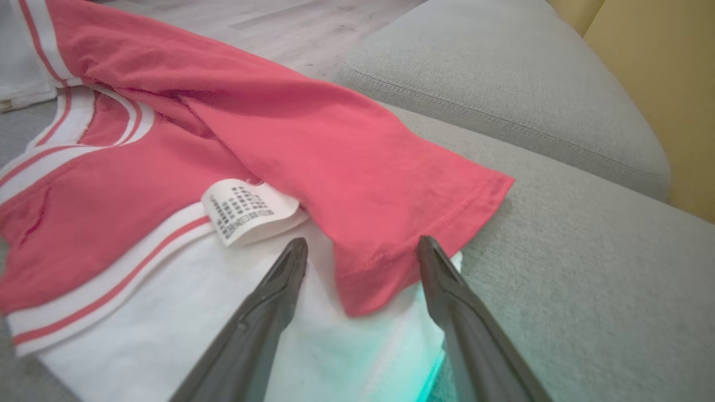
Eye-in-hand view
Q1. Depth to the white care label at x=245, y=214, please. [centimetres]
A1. 9.9 centimetres.

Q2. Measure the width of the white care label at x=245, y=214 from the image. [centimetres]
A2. 2.9 centimetres.

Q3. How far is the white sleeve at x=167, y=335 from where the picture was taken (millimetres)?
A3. 92 millimetres.

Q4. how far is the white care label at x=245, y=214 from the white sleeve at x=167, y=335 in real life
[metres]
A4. 0.049 metres.

